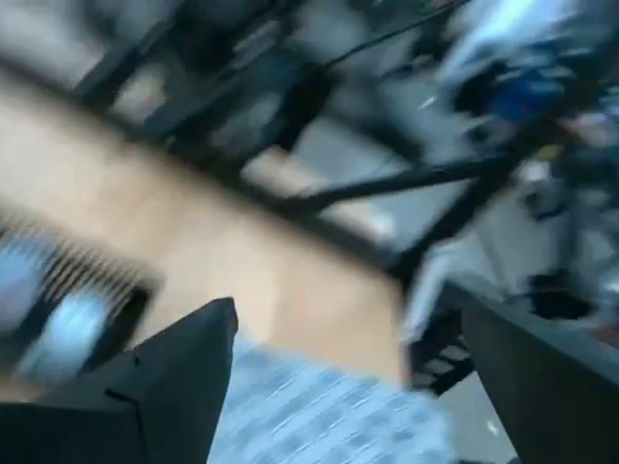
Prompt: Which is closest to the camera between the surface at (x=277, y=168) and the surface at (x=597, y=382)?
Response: The surface at (x=597, y=382).

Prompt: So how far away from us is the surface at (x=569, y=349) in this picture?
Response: About 72 millimetres.

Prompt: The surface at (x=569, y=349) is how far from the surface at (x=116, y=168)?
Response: About 560 millimetres.

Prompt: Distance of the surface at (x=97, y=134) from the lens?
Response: About 566 millimetres.

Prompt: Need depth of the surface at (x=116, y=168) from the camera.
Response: About 537 millimetres.

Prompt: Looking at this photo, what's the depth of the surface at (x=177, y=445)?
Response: About 71 millimetres.

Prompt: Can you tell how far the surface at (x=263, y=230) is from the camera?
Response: About 603 millimetres.

